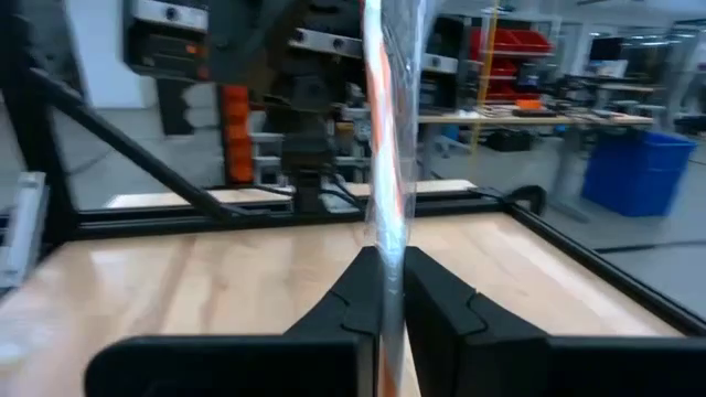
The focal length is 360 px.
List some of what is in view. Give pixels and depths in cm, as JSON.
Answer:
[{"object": "orange handle", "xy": [380, 110], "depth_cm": 10.8}]

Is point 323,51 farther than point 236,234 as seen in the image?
No

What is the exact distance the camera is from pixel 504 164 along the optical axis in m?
3.798

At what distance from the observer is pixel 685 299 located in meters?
1.821

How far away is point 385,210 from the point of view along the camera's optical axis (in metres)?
0.101

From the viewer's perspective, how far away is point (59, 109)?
0.459 m

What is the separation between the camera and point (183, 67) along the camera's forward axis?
0.180 metres

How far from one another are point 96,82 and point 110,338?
5313mm

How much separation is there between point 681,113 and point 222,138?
18.223 ft

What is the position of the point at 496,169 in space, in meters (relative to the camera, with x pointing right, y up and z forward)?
(1.459, 0.319, 3.664)

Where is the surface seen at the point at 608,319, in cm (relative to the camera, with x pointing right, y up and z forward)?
(28.4, -13.3, 39.7)

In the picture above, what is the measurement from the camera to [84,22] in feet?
13.666

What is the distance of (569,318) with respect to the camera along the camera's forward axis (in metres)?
0.397

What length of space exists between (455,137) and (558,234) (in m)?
3.987

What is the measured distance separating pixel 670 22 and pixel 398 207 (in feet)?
20.888

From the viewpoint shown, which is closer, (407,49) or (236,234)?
(407,49)

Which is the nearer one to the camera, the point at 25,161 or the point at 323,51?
the point at 323,51

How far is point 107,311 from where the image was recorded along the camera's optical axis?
384 mm
